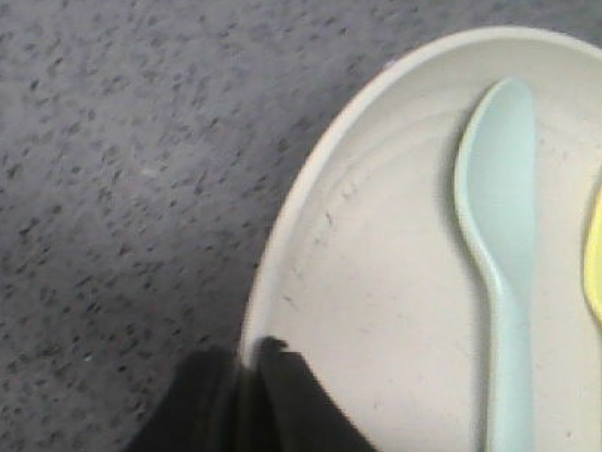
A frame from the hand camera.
1. Find the depth of the point at 96,67. A rough figure will do. Answer in a sentence.
The camera is separated from the point at 96,67 by 207 millimeters.
2. Camera-to-point at 209,64 range? A rough figure will do. Answer in a sentence.
From where the picture was taken, the point at 209,64 is about 220 millimeters away.
3. What is the distance between the camera and the point at 87,129? A rough figure will do. Answer in a sentence.
The distance from the camera to the point at 87,129 comes out to 201 millimeters.
4. Need the camera-distance difference: the point at 581,275 minus the point at 149,357. A rough figure will do. Answer in a sentence.
From the camera, the point at 581,275 is more distant than the point at 149,357 by 31 millimeters.
5. So how far away from us is the point at 288,66 in this picture? A rough figure will do. Answer in a sentence.
The depth of the point at 288,66 is 229 millimeters.
6. The point at 407,108 is how far from the camera? A rough figure will do. Answer in a sentence.
In this image, the depth of the point at 407,108 is roughly 185 millimeters.
7. how far is the point at 581,275 from the point at 96,67 in real life
A rough figure will do. Answer in a sentence.
distance from the point at 96,67 to the point at 581,275 is roughly 154 millimeters
